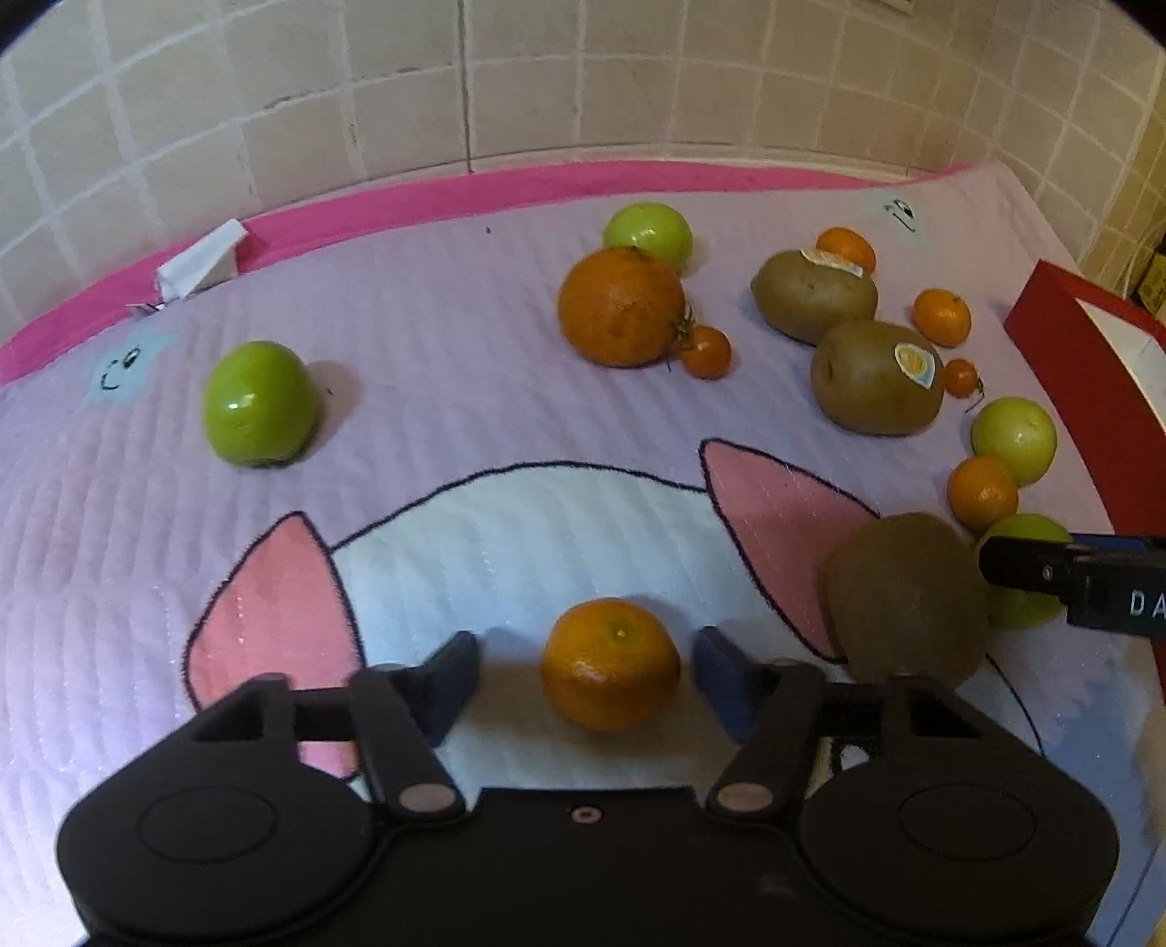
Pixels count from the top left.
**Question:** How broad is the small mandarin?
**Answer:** 3.9 cm

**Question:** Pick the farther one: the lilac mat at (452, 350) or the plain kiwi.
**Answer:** the lilac mat

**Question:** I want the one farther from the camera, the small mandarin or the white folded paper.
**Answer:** the white folded paper

